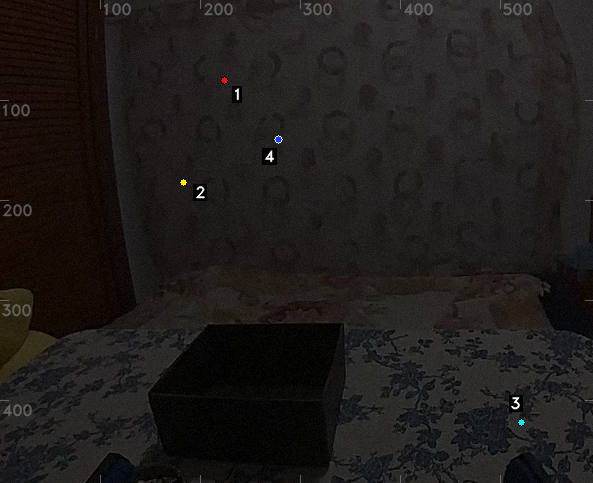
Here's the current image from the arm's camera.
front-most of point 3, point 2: point 3
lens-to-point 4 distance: 2.25 m
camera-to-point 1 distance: 2.23 m
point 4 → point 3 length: 2.07 m
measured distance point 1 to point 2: 0.59 m
